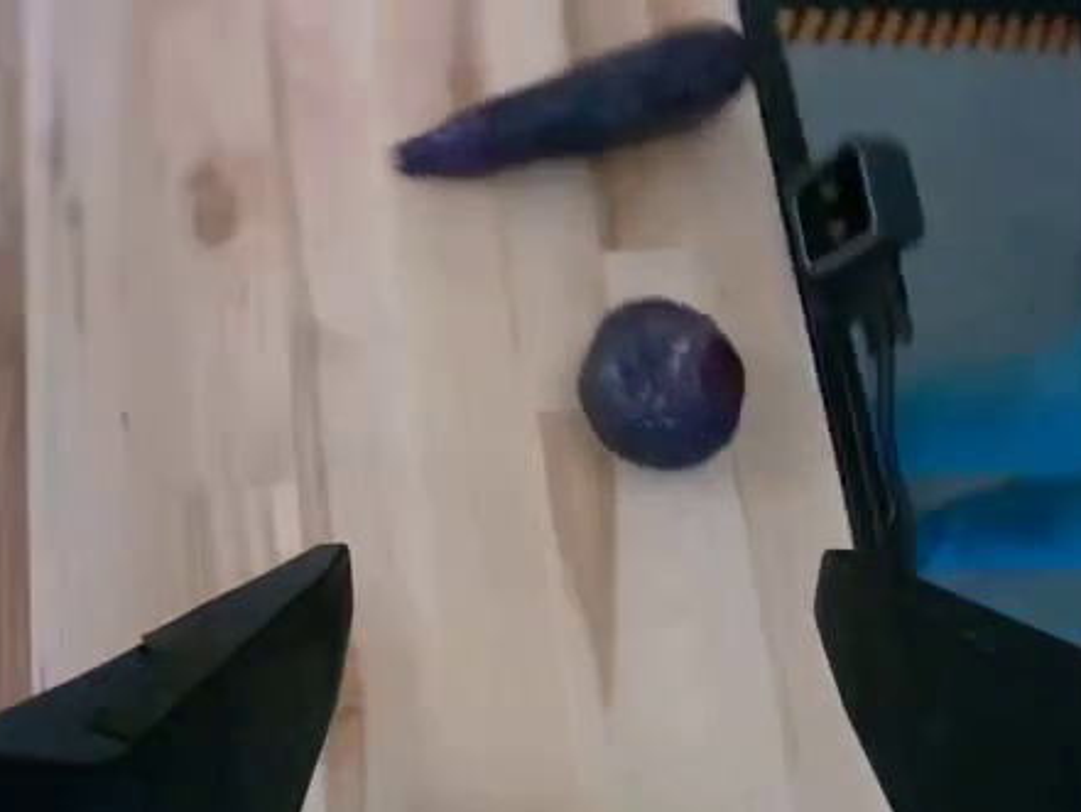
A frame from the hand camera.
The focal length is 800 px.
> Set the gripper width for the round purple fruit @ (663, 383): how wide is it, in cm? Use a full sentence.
A gripper closing on the round purple fruit @ (663, 383) needs an opening of about 6 centimetres.
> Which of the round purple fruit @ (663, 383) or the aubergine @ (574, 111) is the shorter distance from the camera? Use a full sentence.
Of the aubergine @ (574, 111) and the round purple fruit @ (663, 383), the one nearer the lens is the round purple fruit.
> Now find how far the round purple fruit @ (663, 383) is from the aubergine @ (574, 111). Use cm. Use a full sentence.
The distance of the aubergine @ (574, 111) from the round purple fruit @ (663, 383) is about 13 centimetres.
